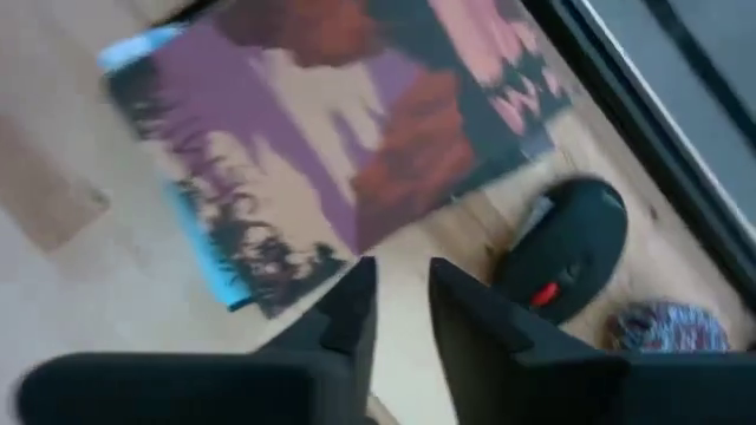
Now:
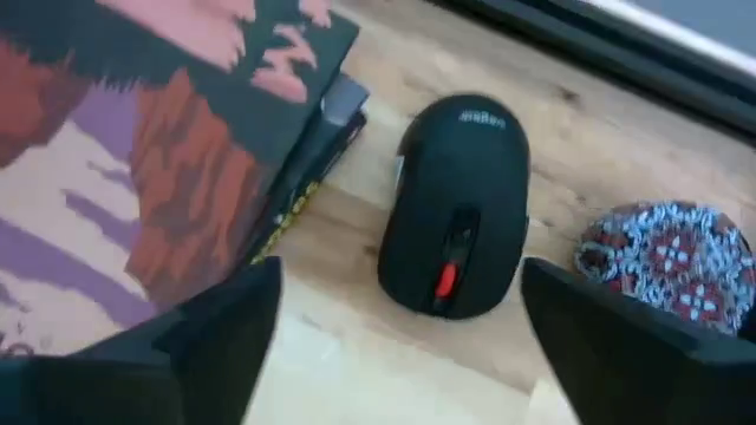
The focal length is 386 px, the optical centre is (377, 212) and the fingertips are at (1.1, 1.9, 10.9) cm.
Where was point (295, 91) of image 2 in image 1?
[515, 123]
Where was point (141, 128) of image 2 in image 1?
[408, 93]
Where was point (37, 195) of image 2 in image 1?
[312, 98]
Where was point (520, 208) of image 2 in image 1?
[610, 271]
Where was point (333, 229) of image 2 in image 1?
[470, 221]
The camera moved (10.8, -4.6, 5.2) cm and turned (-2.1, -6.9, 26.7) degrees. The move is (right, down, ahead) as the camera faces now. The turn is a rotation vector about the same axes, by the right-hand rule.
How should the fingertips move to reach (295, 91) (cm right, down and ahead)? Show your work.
Same point in image 1: (515, 123)
Lens distortion: small
With the camera's turn undone = (515, 123) rotated by (2.1, 6.9, -26.7) degrees = (508, 37)
Shift in x = 508 - 295 = 213 px
Pixels from centre = 508 - 377 = 131 px
Depth = (focal length * move right - pixels from centre * move ahead) / shift = (386 * 10.8 - 131 * 5.2) / 213 = (4168.8 - 681.2) / 213 = 3487.6 / 213 = 16.4 cm
Right of the camera = (x - centre x) * depth / focal length = (295 - 377) * 16.4 / 386 = -3.5 cm
Down from the camera = (y - centre y) * depth / focal length = (91 - 212) * 16.4 / 386 = -5.1 cm
From the fingertips = (right, down, depth) - fingertips = (-3.5, -5.1, 16.4) - (1.1, 1.9, 10.9) = (-4.6, -7.0, 5.5) cm
Between the fingers? no
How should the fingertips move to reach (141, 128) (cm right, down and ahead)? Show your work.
Same point in image 1: (408, 93)
Lens distortion: small
With the camera's turn undone = (408, 93) rotated by (2.1, 6.9, -26.7) degrees = (393, 65)
Shift in x = 393 - 141 = 252 px
Pixels from centre = 393 - 377 = 16 px
Depth = (focal length * move right - pixels from centre * move ahead) / shift = (386 * 10.8 - 16 * 5.2) / 252 = (4168.8 - 83.2) / 252 = 4085.6 / 252 = 16.2 cm
Right of the camera = (x - centre x) * depth / focal length = (141 - 377) * 16.2 / 386 = -9.9 cm
Down from the camera = (y - centre y) * depth / focal length = (128 - 212) * 16.2 / 386 = -3.5 cm
From the fingertips = (right, down, depth) - fingertips = (-9.9, -3.5, 16.2) - (1.1, 1.9, 10.9) = (-11.0, -5.4, 5.3) cm
Between the fingers? no
